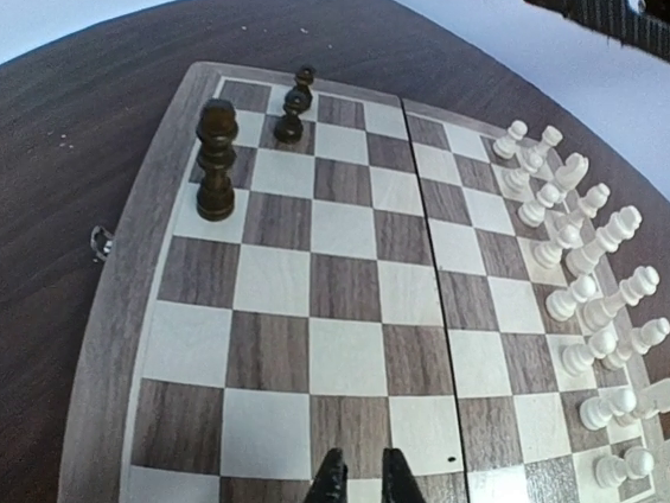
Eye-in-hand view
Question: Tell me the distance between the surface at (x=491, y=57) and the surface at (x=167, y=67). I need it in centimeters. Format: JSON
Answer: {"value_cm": 39.4}

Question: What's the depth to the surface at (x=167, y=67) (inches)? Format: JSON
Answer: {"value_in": 10.4}

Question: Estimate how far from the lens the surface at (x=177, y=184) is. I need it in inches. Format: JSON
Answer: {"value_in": 6.9}

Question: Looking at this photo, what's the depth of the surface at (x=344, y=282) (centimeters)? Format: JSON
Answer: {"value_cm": 16.6}

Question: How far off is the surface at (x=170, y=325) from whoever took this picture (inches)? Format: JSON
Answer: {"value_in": 5.4}

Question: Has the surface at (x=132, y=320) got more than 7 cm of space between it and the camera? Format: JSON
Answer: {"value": true}

